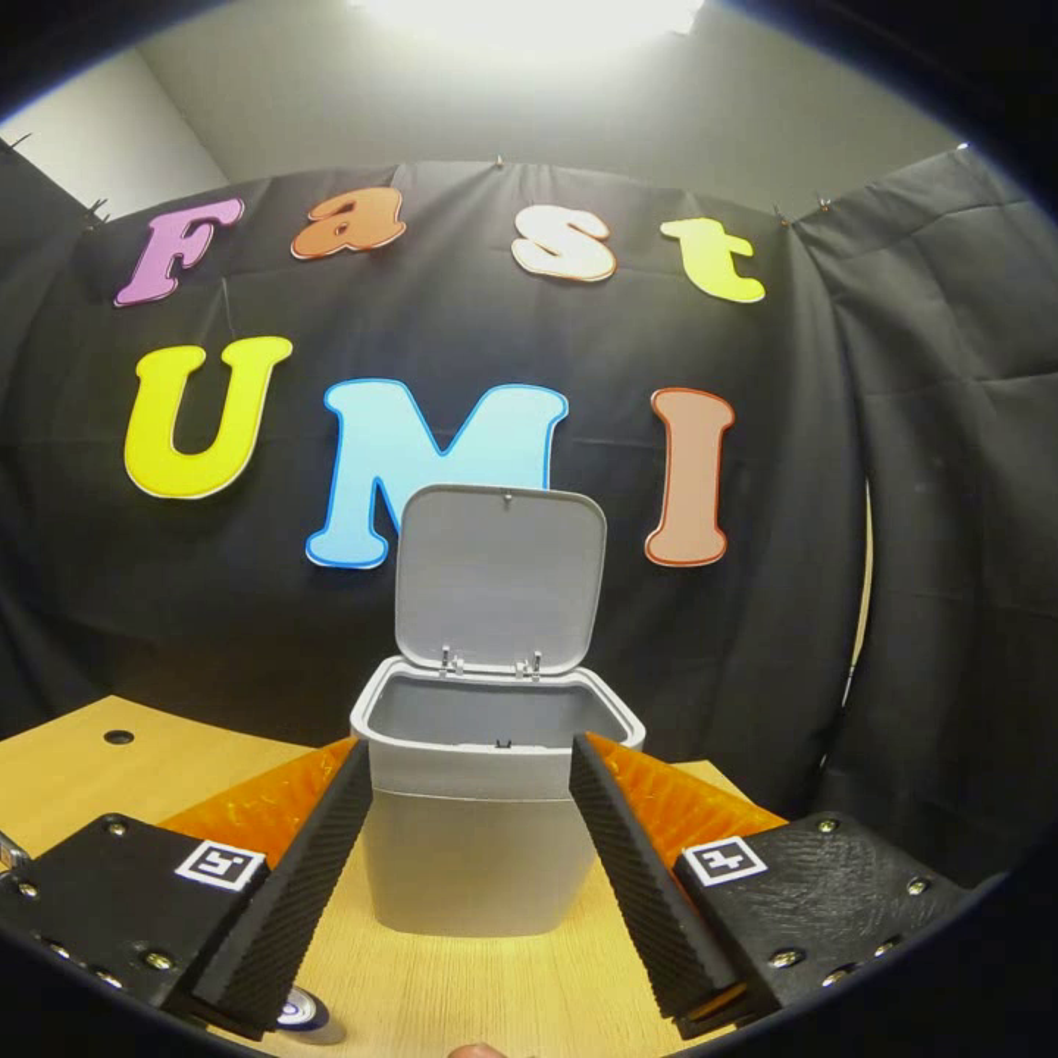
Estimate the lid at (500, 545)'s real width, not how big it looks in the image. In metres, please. My estimate is 0.189 m.
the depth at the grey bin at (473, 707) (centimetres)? 44.1 cm.
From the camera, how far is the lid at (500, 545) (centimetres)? About 42.2 cm.
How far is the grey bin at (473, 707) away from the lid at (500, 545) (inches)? Close to 7.3 in.
